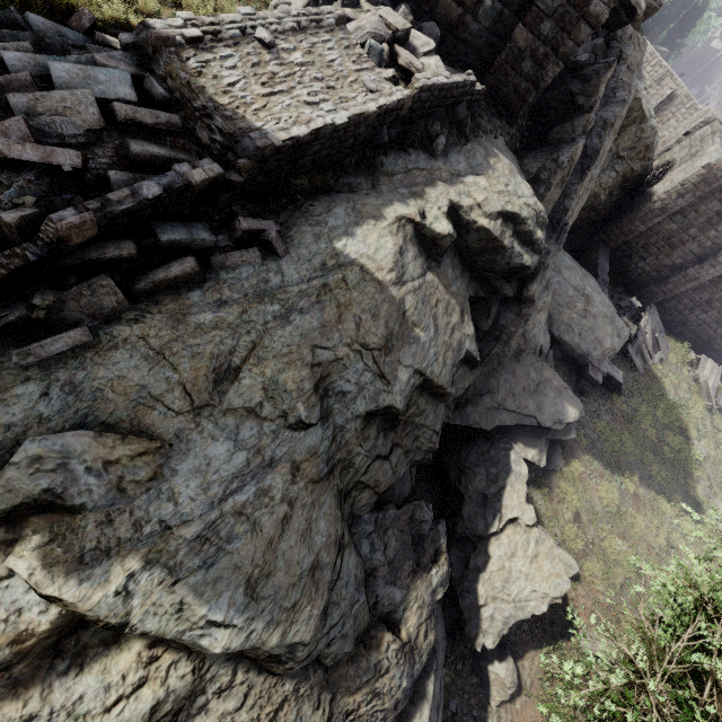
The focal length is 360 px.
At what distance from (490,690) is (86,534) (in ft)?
36.0

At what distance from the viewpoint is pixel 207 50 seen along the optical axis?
4.54 metres

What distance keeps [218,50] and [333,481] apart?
574 cm

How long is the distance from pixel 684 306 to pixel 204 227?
2981 centimetres

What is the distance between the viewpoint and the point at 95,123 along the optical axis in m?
3.75

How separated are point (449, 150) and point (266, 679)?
363 inches

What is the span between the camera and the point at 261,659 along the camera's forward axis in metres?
3.81

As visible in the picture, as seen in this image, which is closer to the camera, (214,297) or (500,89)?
(214,297)

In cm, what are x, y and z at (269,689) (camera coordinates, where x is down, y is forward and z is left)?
(381, 418, 107)

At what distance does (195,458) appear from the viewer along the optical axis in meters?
3.56

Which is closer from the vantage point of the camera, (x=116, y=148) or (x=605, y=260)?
(x=116, y=148)

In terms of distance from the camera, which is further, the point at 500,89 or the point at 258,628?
the point at 500,89

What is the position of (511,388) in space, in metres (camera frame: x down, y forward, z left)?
(0.91, 11.93, -4.98)

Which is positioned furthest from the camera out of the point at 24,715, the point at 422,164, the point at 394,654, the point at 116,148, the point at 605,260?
the point at 605,260

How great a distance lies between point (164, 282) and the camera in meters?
3.96

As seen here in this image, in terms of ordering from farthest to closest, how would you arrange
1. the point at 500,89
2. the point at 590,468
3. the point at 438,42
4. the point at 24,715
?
the point at 590,468 → the point at 500,89 → the point at 438,42 → the point at 24,715

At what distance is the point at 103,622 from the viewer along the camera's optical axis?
2.98 m

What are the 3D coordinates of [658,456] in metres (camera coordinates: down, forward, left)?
(4.67, 17.69, -14.56)

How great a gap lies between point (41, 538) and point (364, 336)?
3.80 meters

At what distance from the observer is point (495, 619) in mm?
8602

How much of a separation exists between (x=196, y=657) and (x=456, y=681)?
27.6 feet

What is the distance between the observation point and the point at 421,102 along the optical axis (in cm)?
652

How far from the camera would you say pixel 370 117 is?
549 cm
